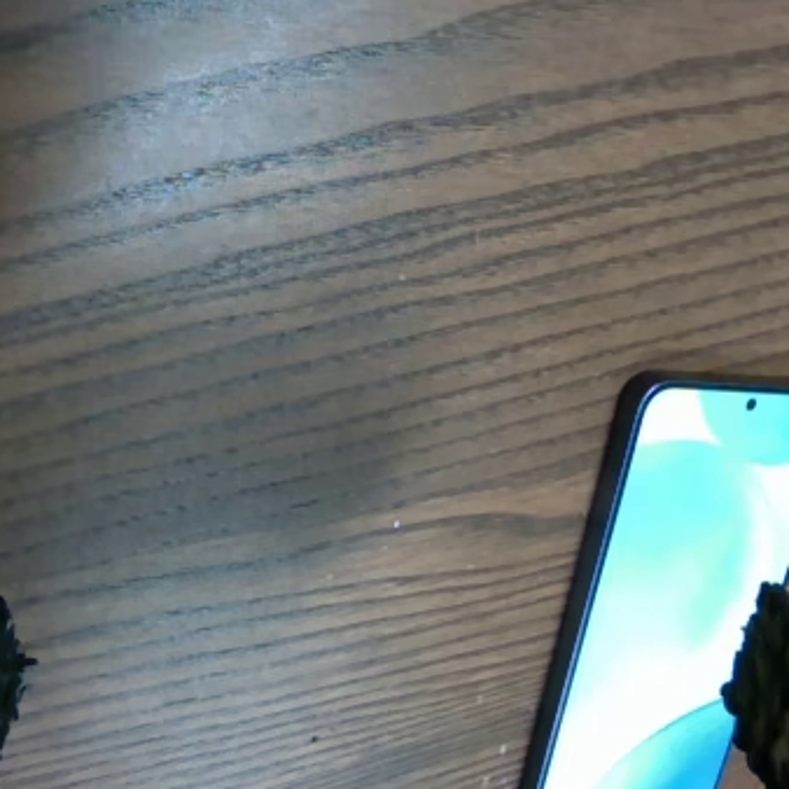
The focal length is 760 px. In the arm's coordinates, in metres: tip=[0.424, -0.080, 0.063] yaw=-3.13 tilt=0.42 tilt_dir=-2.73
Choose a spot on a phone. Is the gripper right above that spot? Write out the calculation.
Phone: at (722, 440)
Spot straight below the gripper: (253, 439)
Offset right in the picture ≈ 0.123 m
Offset up in the picture ≈ -0.015 m
Picture right, in the arm's axes = (cos(yaw), sin(yaw)) = (cos(-3.13), sin(-3.13)) = (-1.000, -0.012)
Picture up, in the arm's axes = (-sin(yaw), cos(yaw)) = (0.012, -1.000)
Move = offset right * picture right + offset up * picture up = 0.123 * (-1.000, -0.012) + (-0.015) * (0.012, -1.000) = (-0.123, 0.014) m
Target = tip + move = (0.424, -0.080) + (-0.123, 0.014) = (0.301, -0.066) m
Length of the move = sqrt((-0.123)^2 + 0.014^2) = 0.124 m
Lined up (within 0.02 m)? 0.124 >= 0.02, so no
